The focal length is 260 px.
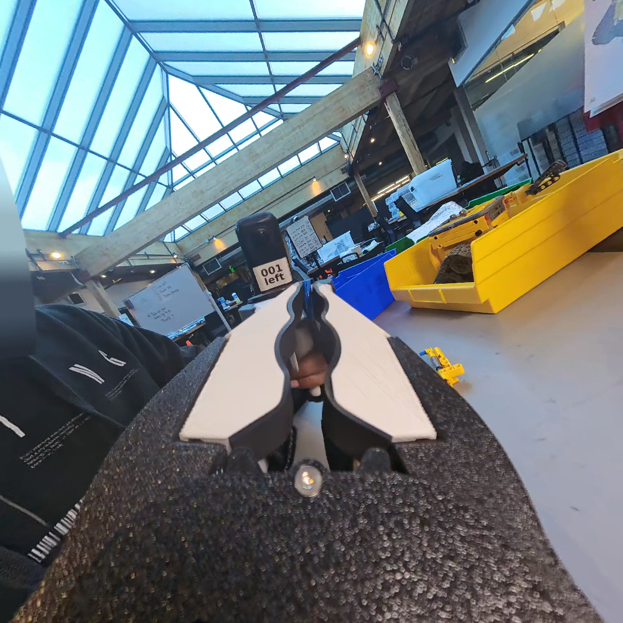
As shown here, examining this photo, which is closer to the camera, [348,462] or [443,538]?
[443,538]

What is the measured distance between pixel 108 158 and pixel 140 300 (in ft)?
12.350

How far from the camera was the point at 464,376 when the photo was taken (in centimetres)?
26.4

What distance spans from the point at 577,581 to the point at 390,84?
6.321 m

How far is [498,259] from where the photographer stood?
1.060 feet

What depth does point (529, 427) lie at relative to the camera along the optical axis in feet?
0.604

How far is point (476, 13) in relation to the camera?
4.027 m

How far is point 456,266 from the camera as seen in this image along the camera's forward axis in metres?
0.415

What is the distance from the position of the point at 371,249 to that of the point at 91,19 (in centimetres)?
489.4

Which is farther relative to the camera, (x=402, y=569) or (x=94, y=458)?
(x=94, y=458)

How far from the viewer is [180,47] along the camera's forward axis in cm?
431.7

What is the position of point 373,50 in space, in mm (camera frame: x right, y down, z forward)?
(1070, -4464, 4476)

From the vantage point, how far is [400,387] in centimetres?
7.6

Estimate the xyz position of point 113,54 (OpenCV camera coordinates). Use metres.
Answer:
(-2.960, -3.837, 3.905)

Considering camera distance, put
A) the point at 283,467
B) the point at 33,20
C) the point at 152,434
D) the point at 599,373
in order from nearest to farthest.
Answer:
the point at 152,434 → the point at 599,373 → the point at 283,467 → the point at 33,20

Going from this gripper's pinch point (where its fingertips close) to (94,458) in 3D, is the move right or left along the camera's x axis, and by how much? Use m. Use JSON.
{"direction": "left", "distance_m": 0.177}

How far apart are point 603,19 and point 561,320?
291 millimetres

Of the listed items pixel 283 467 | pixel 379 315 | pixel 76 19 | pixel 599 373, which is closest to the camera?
pixel 599 373

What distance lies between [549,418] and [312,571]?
0.725 ft

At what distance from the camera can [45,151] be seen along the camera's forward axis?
12.770ft

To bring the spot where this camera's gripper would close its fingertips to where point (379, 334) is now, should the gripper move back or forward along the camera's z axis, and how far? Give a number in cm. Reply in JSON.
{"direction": "back", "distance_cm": 5.6}

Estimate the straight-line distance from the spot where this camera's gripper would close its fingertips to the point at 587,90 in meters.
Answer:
0.380

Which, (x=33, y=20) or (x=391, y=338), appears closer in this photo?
(x=391, y=338)

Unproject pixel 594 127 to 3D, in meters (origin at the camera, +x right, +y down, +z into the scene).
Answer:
(3.840, -2.493, 3.545)

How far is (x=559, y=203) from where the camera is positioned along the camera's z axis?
33.4 centimetres

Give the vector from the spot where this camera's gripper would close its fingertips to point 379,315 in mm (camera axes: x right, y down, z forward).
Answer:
(149, 23, 424)

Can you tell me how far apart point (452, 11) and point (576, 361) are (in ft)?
22.040
